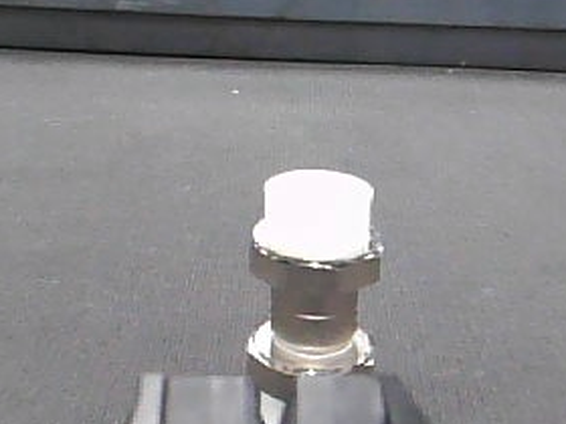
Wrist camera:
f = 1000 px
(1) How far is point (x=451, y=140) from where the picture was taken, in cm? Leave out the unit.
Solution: 73.6
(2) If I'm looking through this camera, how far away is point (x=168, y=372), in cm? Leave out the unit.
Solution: 43.9
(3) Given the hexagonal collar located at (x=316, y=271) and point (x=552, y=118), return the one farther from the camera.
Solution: point (x=552, y=118)
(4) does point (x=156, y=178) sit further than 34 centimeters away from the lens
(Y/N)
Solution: Y.
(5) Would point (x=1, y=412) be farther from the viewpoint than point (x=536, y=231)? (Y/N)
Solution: N.
